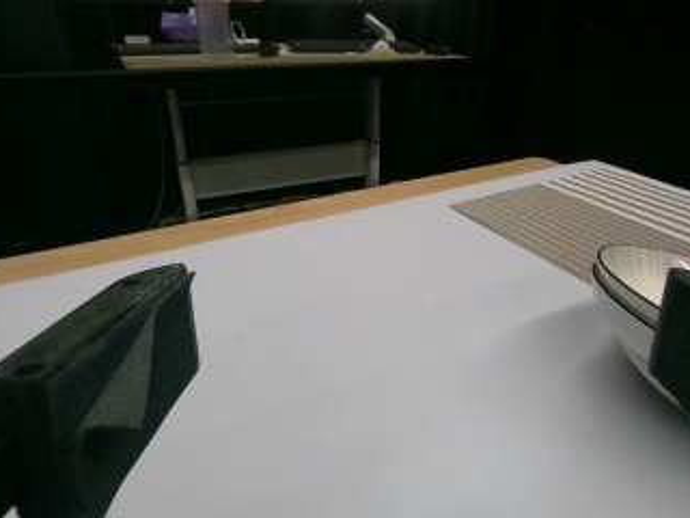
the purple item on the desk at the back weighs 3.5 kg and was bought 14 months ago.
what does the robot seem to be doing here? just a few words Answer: handling or reaching for bowls
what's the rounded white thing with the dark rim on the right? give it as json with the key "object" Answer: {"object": "bowl"}
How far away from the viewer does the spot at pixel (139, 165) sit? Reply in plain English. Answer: Maybe 1.668 m.
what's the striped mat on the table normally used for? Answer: it's normally put under dishes to protect the table while eating.
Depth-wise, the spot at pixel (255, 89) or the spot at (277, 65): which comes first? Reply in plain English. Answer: Pretty sure it's the spot at (277, 65).
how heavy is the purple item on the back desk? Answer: the purple item weighs 3.5 kg.
